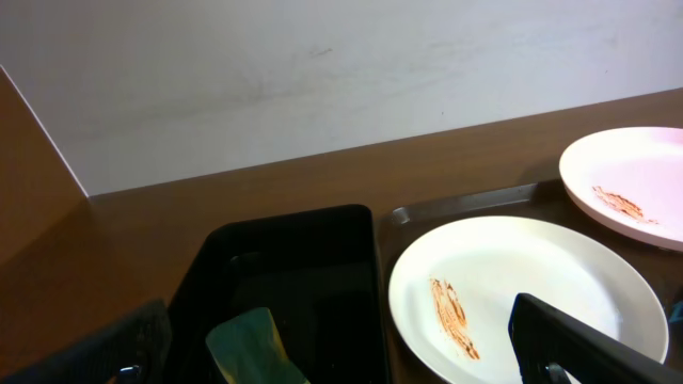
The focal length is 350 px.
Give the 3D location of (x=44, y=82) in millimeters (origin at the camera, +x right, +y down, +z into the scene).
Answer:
(-517, -191, 595)

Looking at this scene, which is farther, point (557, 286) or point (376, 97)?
point (376, 97)

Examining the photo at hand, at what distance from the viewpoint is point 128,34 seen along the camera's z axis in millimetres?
553

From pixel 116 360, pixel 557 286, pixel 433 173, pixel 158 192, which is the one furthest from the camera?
pixel 158 192

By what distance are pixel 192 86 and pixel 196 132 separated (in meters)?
0.084

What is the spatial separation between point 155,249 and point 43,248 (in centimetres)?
23.5

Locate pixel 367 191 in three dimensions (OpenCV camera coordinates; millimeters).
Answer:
(35, -2, 489)

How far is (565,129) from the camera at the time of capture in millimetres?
524

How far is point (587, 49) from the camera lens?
54.5cm

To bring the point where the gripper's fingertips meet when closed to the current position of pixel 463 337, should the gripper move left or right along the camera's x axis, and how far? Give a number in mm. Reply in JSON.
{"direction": "right", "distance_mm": 93}

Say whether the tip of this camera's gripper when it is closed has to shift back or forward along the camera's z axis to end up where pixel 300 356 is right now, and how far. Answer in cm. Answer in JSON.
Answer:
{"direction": "forward", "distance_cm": 18.4}

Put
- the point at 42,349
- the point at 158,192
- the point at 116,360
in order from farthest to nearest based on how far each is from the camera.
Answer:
1. the point at 158,192
2. the point at 42,349
3. the point at 116,360

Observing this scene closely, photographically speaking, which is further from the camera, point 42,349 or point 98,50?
point 98,50

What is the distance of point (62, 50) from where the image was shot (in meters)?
0.568

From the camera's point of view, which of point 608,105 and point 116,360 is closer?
point 116,360

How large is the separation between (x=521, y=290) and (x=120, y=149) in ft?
2.304

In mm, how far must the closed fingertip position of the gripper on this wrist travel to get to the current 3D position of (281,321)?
241

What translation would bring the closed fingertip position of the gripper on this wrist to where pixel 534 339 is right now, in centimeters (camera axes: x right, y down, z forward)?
(4.8, 0.2, -1.2)

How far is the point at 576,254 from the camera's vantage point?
294mm

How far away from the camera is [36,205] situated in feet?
1.974

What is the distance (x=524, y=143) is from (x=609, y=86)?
0.700ft

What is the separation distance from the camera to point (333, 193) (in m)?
0.505

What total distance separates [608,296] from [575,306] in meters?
0.025

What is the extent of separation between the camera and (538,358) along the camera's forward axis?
8.2cm

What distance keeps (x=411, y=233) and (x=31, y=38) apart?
679 millimetres

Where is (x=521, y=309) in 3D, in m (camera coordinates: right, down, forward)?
(0.047, 0.031, 0.090)

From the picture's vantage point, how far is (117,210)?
2.034ft
